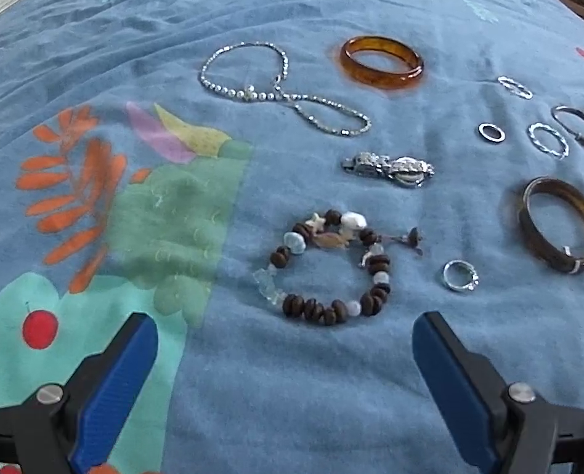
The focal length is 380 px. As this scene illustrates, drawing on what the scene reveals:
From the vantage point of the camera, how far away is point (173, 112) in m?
0.247

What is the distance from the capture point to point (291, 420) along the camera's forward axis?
14.4cm

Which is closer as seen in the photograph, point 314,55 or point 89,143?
point 89,143

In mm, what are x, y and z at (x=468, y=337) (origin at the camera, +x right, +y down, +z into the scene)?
(87, 50, 168)

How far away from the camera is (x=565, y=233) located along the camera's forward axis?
0.670 feet

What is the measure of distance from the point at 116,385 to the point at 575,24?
38.06 inches

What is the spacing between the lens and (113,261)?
18.6cm

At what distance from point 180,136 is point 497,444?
0.234m

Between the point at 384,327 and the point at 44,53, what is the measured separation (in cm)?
42.6

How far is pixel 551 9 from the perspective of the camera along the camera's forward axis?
584mm

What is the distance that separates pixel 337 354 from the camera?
0.163 metres

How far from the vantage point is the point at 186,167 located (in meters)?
0.220

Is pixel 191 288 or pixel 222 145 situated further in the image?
pixel 222 145

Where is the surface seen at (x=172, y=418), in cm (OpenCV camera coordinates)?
(-5.0, 7.7, 14.2)

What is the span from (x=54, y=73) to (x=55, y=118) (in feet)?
0.286

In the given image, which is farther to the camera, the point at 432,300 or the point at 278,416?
the point at 432,300

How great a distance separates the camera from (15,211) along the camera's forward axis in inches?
7.86
